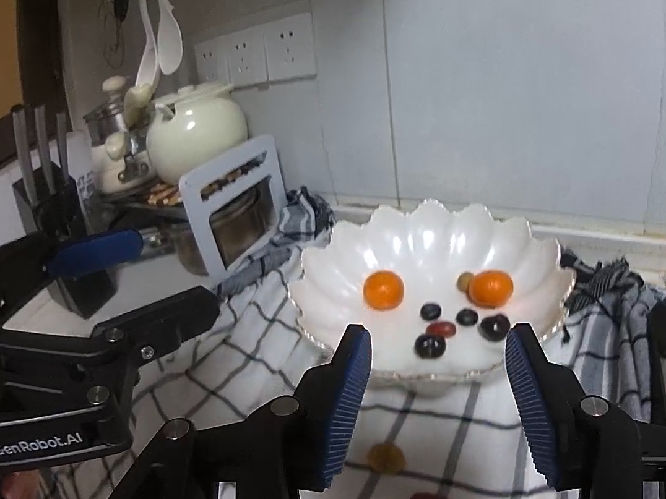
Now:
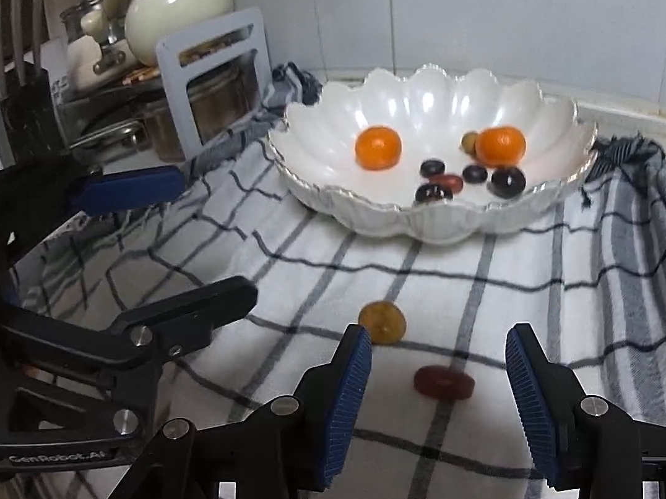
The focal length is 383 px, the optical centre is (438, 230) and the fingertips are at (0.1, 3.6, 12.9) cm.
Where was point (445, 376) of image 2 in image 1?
out of view
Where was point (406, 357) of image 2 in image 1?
[404, 482]
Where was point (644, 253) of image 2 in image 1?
[609, 389]
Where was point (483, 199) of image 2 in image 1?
[473, 342]
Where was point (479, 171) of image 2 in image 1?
[470, 316]
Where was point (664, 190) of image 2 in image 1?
[632, 331]
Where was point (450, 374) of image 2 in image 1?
out of view
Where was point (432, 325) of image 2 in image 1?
[425, 458]
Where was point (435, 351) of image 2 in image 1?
[427, 479]
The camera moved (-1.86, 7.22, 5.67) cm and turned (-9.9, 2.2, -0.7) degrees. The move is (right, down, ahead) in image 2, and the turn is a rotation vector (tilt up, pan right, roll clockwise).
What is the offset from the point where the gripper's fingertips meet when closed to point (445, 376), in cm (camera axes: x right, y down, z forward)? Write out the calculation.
In image 1: out of view, so can't triangulate
Estimated depth ≈ 18.8 cm
Right of the camera ≈ 0.4 cm
Down from the camera ≈ 7.6 cm
From the fingertips = (right, down, depth) - fingertips = (0.4, 7.6, 18.8) - (0.1, 3.6, 12.9) = (0.3, 4.0, 5.9) cm
If I closed now, would that point be between the fingertips? no
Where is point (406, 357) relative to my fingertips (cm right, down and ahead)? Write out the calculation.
In image 1: (404, 482)
Lens distortion: too large to triangulate
Estimated depth ≈ 21.2 cm
Right of the camera ≈ -1.9 cm
Down from the camera ≈ 7.3 cm
From the fingertips = (right, down, depth) - fingertips = (-1.9, 7.3, 21.2) - (0.1, 3.6, 12.9) = (-2.0, 3.7, 8.3) cm
If I closed now, would that point be between the fingertips? no
